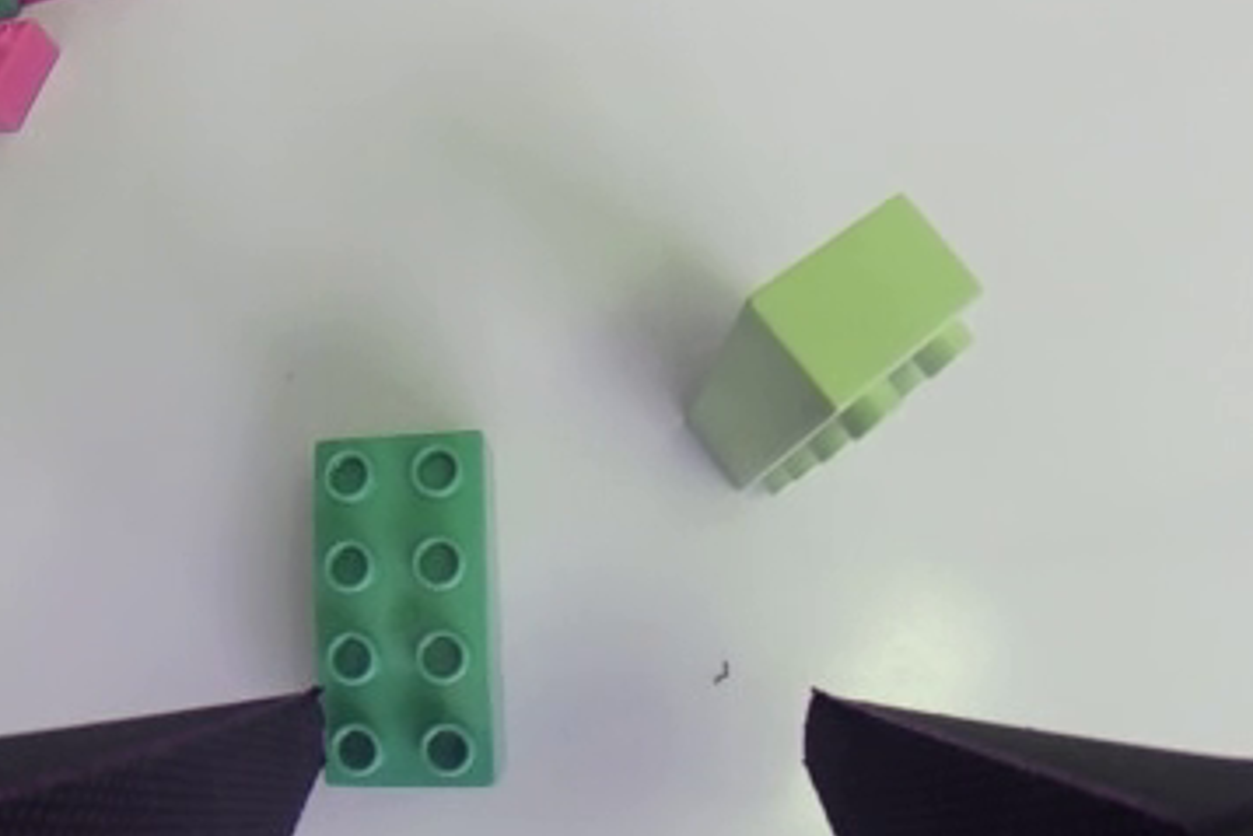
- For someone facing the camera, would it be right to tell them the lime brick @ x=838, y=348 is on their left compared to the large green brick @ x=404, y=606?
- yes
- Someone facing the camera is told to glance toward the lime brick @ x=838, y=348. With 12 o'clock straight ahead, should they glance nearer 9 o'clock or 3 o'clock?
- 9 o'clock
